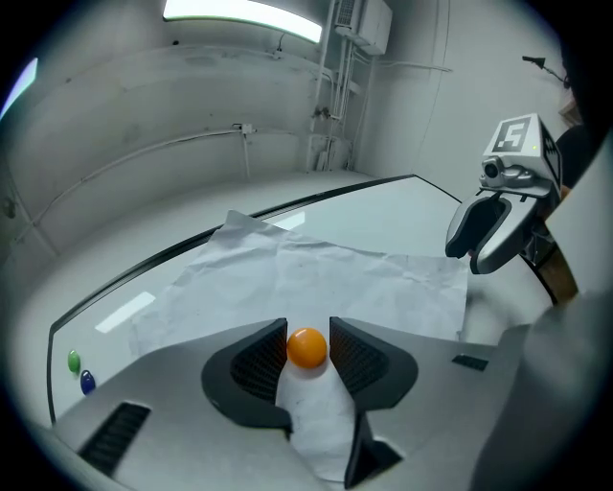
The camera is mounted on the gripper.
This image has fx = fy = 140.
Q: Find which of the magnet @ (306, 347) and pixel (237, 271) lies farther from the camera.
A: pixel (237, 271)
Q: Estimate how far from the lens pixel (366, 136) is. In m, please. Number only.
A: 1.890
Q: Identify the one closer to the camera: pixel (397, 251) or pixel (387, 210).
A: pixel (397, 251)
